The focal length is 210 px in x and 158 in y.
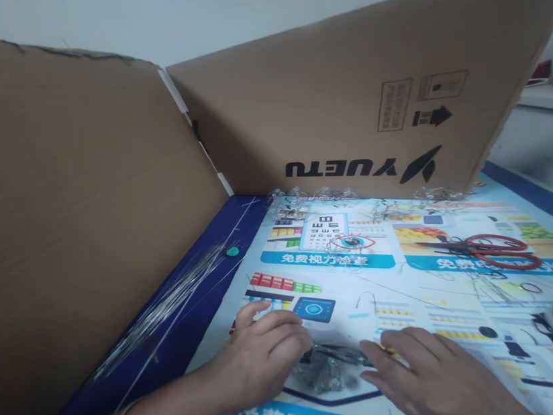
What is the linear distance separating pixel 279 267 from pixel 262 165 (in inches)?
15.69

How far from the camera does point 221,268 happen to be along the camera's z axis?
1.422 feet

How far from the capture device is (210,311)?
1.119 ft

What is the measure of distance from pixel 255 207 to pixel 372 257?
0.383 metres

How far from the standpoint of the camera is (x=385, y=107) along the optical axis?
1.384 ft

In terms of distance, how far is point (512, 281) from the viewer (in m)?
0.297

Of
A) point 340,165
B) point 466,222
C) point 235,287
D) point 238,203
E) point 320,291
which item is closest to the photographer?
point 320,291

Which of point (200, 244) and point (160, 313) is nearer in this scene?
point (160, 313)

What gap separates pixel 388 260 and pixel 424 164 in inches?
11.88

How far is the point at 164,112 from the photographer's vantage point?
19.63 inches

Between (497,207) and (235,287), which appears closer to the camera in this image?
(235,287)

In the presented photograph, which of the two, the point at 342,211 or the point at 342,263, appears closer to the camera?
the point at 342,263

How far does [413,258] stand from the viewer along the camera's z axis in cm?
36.7

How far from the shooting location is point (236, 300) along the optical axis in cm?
35.0

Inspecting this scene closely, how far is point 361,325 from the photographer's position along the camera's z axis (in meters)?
0.278

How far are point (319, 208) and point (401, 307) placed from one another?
13.49 inches

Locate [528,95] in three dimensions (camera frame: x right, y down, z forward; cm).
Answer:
(73.9, -43.5, 63.2)

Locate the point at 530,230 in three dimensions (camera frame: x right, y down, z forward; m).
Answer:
(0.473, 0.057, 0.383)

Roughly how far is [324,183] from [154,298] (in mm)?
515

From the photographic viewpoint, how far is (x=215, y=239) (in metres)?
0.528

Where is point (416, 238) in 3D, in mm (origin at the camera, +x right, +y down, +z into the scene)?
(277, 83, 409)

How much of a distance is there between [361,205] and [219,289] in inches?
16.52

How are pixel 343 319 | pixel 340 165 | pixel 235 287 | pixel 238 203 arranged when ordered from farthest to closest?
pixel 238 203 > pixel 340 165 > pixel 235 287 > pixel 343 319
